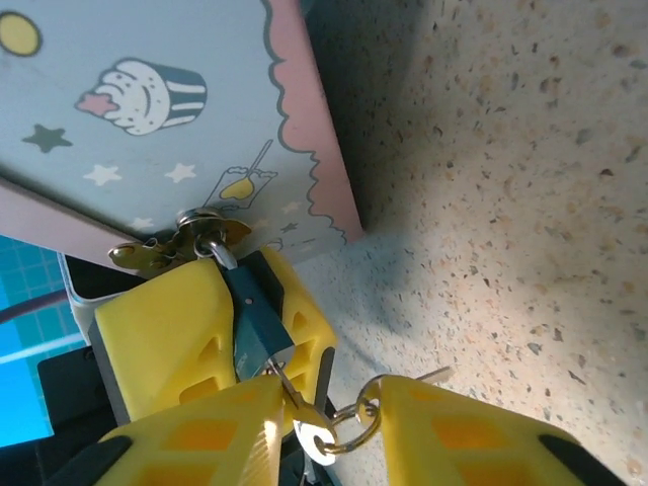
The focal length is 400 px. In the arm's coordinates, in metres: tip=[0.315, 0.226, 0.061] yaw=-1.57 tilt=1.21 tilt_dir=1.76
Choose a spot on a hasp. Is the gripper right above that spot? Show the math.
Hasp: at (193, 236)
Where the gripper would land: (511, 329)
Error right in the picture ≈ -0.057 m
Error up in the picture ≈ 0.014 m
Picture right, in the arm's axes = (cos(yaw), sin(yaw)) = (cos(-1.57), sin(-1.57)) = (0.001, -1.000)
Picture up, in the arm's axes = (-sin(yaw), cos(yaw)) = (1.000, 0.001)
Move = error right · picture right + error up · picture up = -0.057 · (0.001, -1.000) + 0.014 · (1.000, 0.001) = (0.014, 0.057) m
Target = tip + move = (0.315, 0.226) + (0.014, 0.057) = (0.329, 0.283) m
Length of the move = √(0.014² + 0.057²) = 0.059 m
Lined up (within 0.02 m)? 0.059 ≥ 0.02, so no
